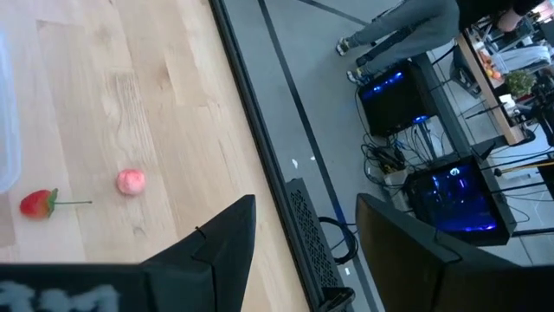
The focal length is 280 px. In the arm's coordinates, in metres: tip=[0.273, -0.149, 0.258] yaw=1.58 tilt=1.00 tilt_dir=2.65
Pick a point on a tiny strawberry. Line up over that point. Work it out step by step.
Tiny strawberry: at (37, 204)
Where the gripper would land: (139, 265)
Error right in the picture ≈ -0.103 m
Error up in the picture ≈ 0.046 m
Picture right, in the arm's axes = (cos(yaw), sin(yaw)) = (cos(1.58), sin(1.58)) = (-0.009, 1.000)
Picture up, in the arm's axes = (-sin(yaw), cos(yaw)) = (-1.000, -0.009)
Move = error right * picture right + error up * picture up = -0.103 * (-0.009, 1.000) + 0.046 * (-1.000, -0.009) = (-0.045, -0.103) m
Target = tip + move = (0.273, -0.149) + (-0.045, -0.103) = (0.228, -0.252) m
Distance to move = sqrt((-0.045)^2 + (-0.103)^2) = 0.112 m
Lined up before moving (within 0.02 m)? 0.112 >= 0.02, so no
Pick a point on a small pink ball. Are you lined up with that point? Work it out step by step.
Small pink ball: at (132, 178)
Where the gripper would land: (139, 265)
Error right in the picture ≈ -0.031 m
Error up in the picture ≈ 0.085 m
Picture right, in the arm's axes = (cos(yaw), sin(yaw)) = (cos(1.58), sin(1.58)) = (-0.009, 1.000)
Picture up, in the arm's axes = (-sin(yaw), cos(yaw)) = (-1.000, -0.009)
Move = error right * picture right + error up * picture up = -0.031 * (-0.009, 1.000) + 0.085 * (-1.000, -0.009) = (-0.085, -0.032) m
Target = tip + move = (0.273, -0.149) + (-0.085, -0.032) = (0.188, -0.181) m
Distance to move = sqrt((-0.085)^2 + (-0.032)^2) = 0.091 m
Lined up (within 0.02 m)? 0.091 >= 0.02, so no
